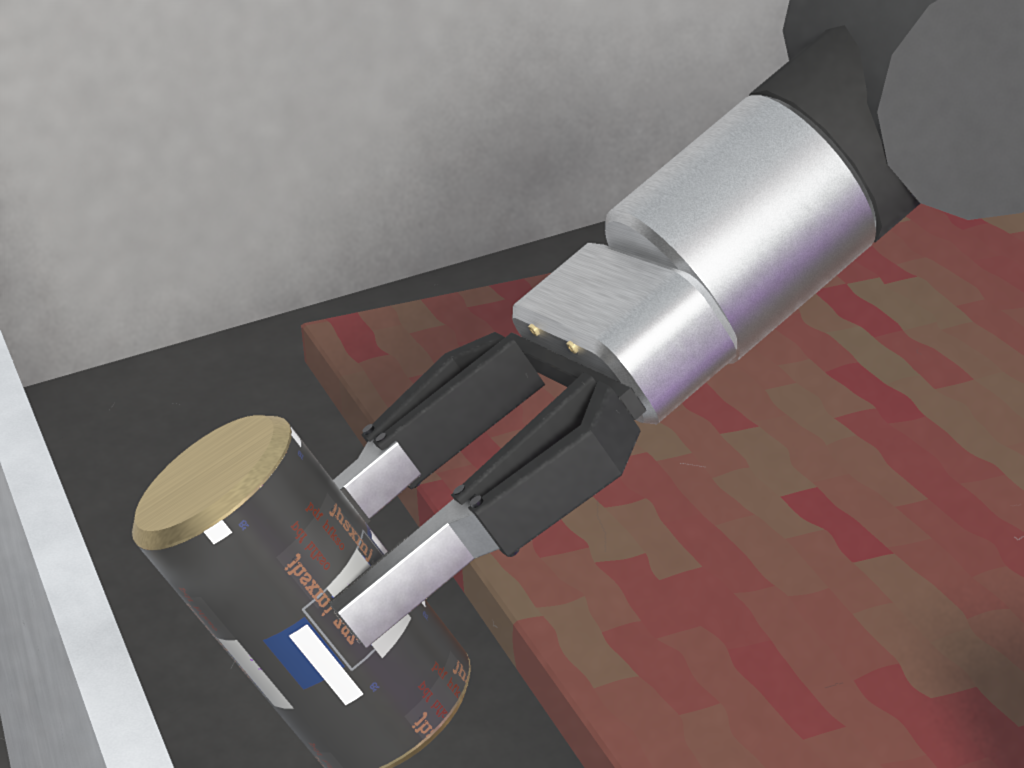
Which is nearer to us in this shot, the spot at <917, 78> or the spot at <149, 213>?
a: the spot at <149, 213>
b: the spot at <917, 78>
b
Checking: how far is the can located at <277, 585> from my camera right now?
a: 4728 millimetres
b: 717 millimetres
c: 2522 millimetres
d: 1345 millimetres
b
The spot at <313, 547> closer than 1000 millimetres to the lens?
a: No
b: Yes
b
